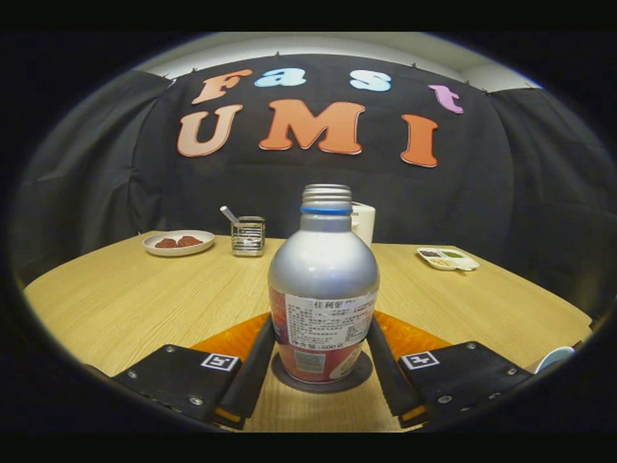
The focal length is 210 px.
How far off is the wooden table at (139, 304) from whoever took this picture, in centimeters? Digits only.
22.4

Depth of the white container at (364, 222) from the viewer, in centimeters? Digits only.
48.1

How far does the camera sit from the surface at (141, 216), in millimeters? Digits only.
797

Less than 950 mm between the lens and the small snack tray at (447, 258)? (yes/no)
yes

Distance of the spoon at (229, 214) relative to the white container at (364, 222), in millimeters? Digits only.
307

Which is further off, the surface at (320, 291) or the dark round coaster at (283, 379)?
dark round coaster at (283, 379)

